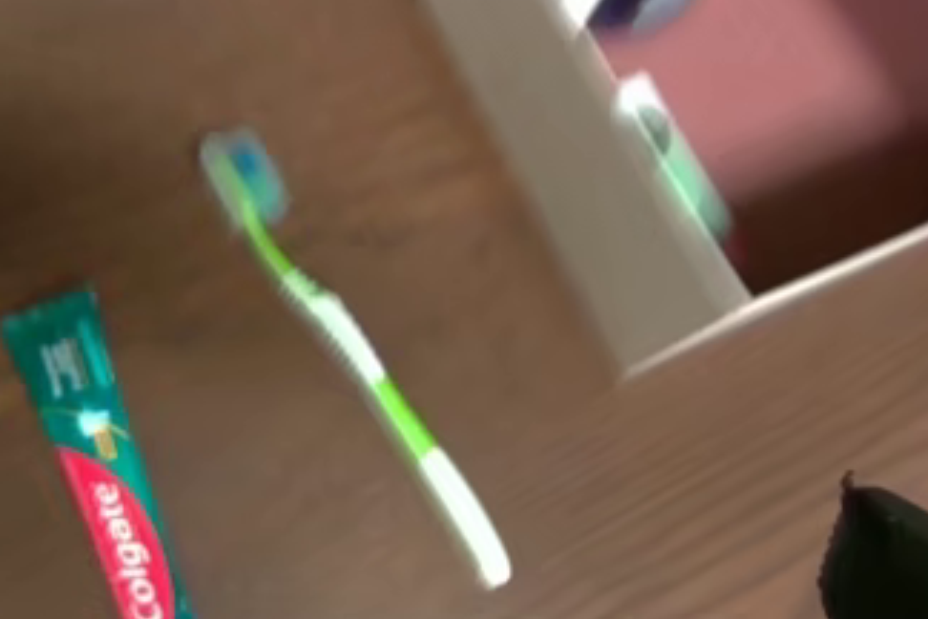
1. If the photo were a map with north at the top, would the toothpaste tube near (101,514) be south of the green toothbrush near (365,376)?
Yes.
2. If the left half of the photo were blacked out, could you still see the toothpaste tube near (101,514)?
No.
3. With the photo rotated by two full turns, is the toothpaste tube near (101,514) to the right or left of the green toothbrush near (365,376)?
Left.
